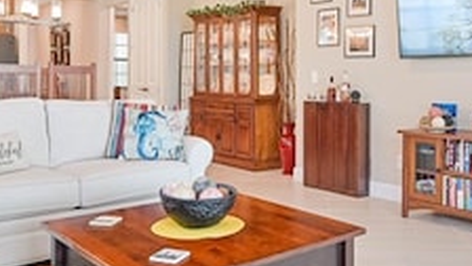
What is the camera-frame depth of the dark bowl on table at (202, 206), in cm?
213.9
